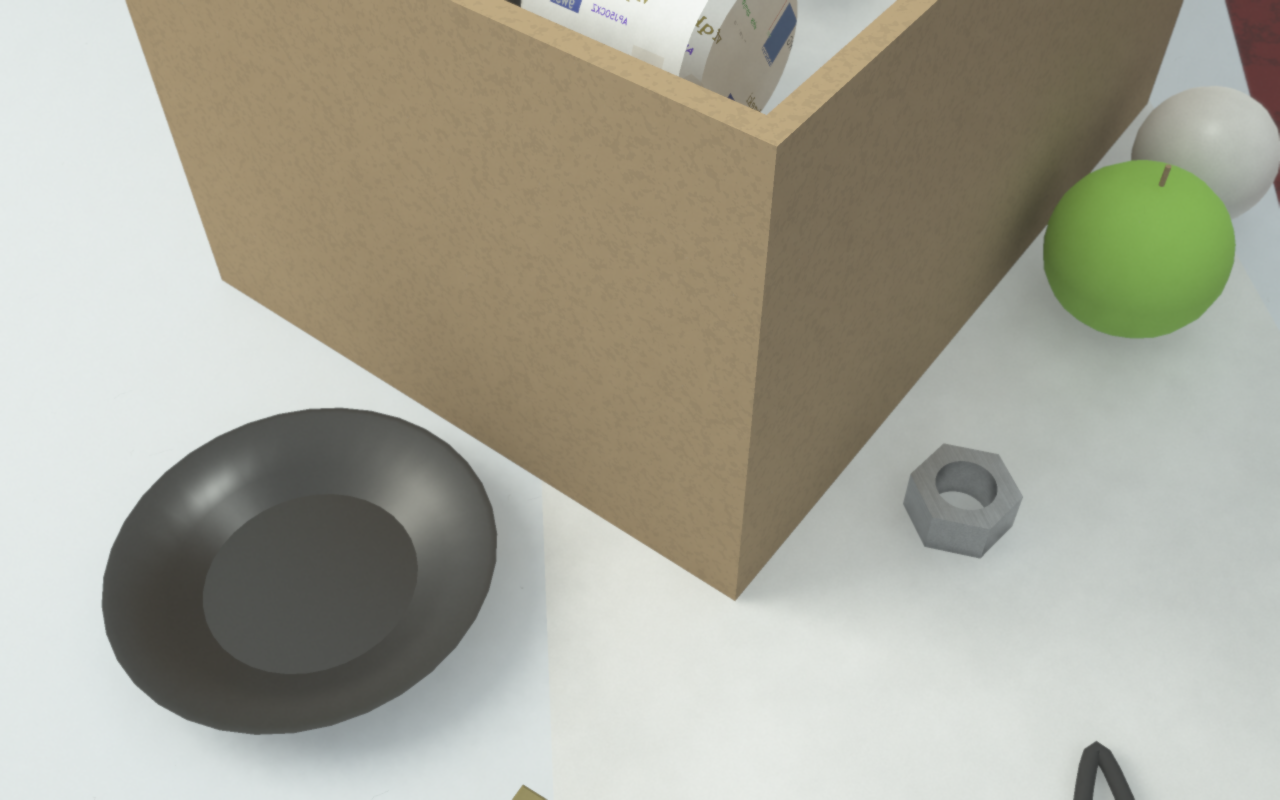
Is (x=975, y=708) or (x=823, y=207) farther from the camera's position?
(x=975, y=708)

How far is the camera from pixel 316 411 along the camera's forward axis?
540 millimetres

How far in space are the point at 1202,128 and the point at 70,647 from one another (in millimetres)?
536

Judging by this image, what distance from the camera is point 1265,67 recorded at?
74.90 inches

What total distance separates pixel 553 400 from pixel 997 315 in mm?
232

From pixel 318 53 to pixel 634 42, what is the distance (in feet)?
0.362

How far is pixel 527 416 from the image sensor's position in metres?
0.514

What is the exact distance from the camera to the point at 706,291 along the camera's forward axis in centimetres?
39.2

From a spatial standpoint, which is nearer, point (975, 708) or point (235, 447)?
point (975, 708)

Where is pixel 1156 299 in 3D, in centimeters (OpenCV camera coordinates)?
(21.9, -4.3, 54.6)

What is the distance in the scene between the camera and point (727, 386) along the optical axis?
416 millimetres

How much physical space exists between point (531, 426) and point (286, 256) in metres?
0.139

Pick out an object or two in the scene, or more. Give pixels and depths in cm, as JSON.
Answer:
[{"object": "ball", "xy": [1215, 142], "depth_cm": 59.4}, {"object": "plate", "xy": [299, 571], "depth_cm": 50.8}]

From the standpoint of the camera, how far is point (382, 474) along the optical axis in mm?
532

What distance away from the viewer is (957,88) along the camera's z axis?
0.433 meters

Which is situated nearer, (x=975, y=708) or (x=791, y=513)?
(x=975, y=708)

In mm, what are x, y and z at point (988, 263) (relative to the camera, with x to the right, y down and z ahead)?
(157, -62, 582)

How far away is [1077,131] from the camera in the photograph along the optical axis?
0.604 meters
